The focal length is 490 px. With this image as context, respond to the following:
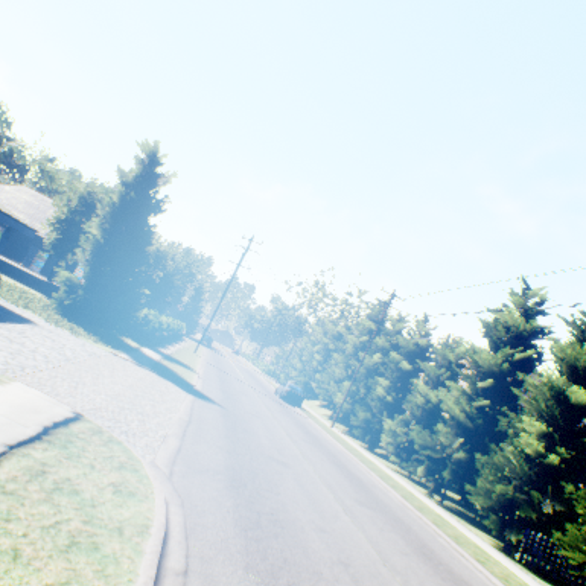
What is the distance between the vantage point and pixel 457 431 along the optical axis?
26265mm

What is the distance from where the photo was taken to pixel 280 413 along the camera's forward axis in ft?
97.4

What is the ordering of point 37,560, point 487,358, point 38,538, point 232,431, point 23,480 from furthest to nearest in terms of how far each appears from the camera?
point 487,358 > point 232,431 > point 23,480 > point 38,538 > point 37,560

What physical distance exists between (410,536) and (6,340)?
38.4 feet

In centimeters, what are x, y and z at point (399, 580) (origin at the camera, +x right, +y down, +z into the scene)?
(184, 516, 907)

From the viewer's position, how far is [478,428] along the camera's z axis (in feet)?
83.0

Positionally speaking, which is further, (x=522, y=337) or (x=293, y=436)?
(x=522, y=337)

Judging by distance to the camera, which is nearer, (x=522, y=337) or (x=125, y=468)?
(x=125, y=468)

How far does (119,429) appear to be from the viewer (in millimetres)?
8937

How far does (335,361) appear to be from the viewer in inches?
2101

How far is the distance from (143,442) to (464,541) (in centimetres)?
1258

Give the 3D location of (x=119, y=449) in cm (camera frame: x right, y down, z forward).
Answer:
(-285, 255, 767)

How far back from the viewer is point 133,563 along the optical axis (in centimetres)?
466

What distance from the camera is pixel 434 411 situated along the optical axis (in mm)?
30386

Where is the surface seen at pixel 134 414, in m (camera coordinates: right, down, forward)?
(-3.60, 2.74, 10.63)

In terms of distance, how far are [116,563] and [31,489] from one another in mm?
1305

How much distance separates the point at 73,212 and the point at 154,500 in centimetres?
2650

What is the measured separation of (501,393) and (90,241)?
21905 millimetres

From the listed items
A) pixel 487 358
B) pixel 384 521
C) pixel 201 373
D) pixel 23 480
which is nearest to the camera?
pixel 23 480

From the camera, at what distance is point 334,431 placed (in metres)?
35.4

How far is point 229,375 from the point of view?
131 ft

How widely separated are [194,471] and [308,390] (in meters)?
51.3

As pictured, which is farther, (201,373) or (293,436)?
(201,373)
